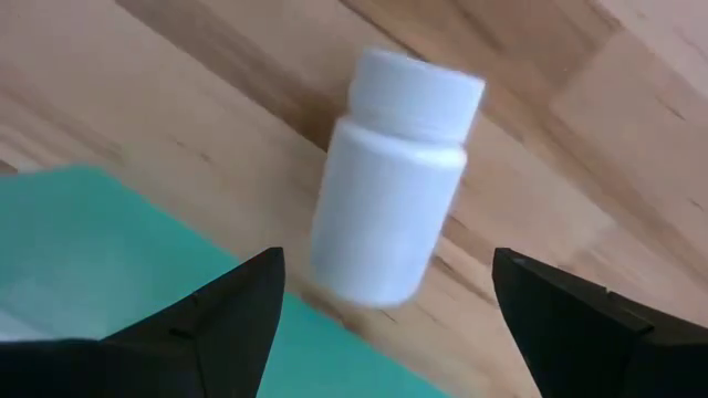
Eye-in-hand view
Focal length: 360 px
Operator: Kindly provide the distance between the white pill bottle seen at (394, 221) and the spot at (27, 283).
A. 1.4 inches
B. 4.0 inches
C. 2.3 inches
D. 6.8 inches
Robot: B. 4.0 inches
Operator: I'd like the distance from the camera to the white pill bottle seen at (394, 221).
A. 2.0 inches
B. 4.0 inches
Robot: B. 4.0 inches
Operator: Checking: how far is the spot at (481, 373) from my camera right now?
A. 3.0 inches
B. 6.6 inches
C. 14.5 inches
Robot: B. 6.6 inches
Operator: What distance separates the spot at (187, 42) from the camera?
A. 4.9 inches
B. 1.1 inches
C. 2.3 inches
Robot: A. 4.9 inches
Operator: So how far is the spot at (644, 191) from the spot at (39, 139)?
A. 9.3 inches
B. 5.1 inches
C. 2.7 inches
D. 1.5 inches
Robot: A. 9.3 inches
